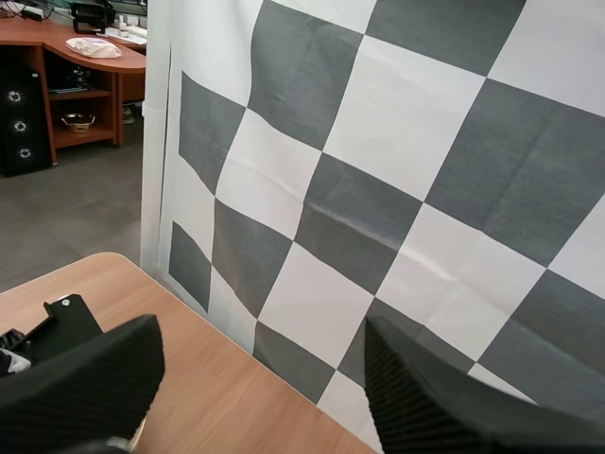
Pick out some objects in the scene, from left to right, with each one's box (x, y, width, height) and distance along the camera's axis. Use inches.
1. brown wooden desk: [0, 253, 374, 201]; 23.0 in
2. black computer tower: [0, 67, 52, 109]; 77.3 in
3. brown wooden desk: [0, 17, 146, 146]; 68.9 in
4. metal bowl: [61, 114, 34, 18]; 87.7 in
5. white plastic bag: [66, 37, 56, 22]; 72.2 in
6. white vertical pole: [140, 0, 38, 276]; 26.3 in
7. checkered fabric backdrop: [161, 0, 444, 450]; 17.3 in

